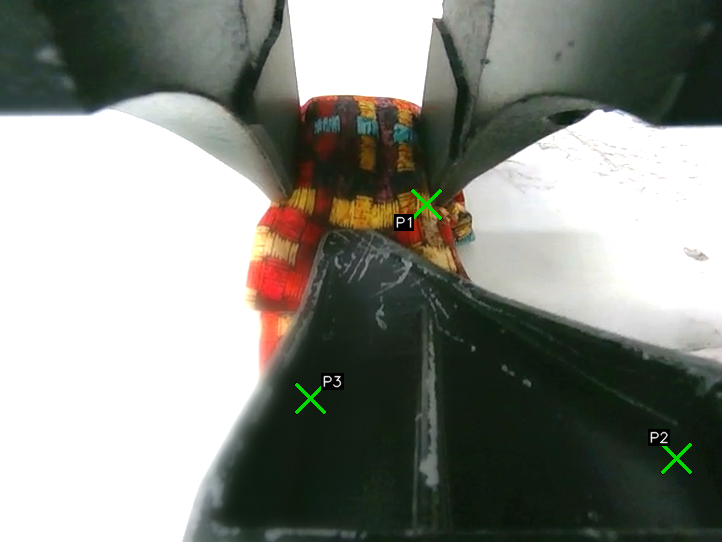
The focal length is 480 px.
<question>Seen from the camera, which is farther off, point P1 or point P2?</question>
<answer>point P1</answer>
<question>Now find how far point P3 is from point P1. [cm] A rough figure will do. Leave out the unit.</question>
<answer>6</answer>
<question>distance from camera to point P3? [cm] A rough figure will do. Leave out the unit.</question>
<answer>7</answer>
